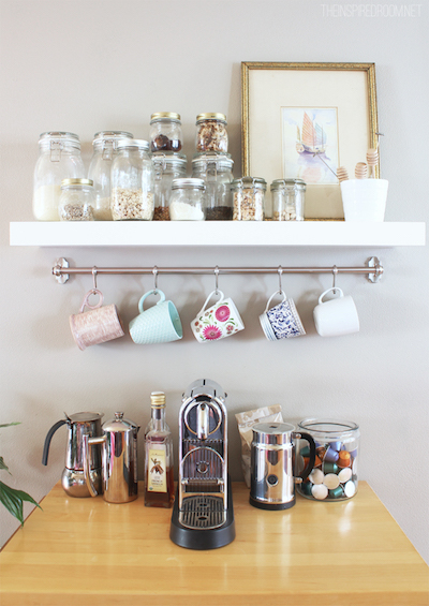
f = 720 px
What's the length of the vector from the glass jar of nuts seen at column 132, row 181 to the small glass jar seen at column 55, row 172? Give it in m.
0.177 metres

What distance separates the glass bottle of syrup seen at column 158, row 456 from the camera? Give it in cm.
148.5 centimetres

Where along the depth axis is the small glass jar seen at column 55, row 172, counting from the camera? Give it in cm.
149.1 centimetres

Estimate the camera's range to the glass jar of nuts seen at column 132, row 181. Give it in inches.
56.6 inches

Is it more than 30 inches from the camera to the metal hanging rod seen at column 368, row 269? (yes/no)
yes

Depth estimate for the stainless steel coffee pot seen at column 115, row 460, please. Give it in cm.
149.1 centimetres

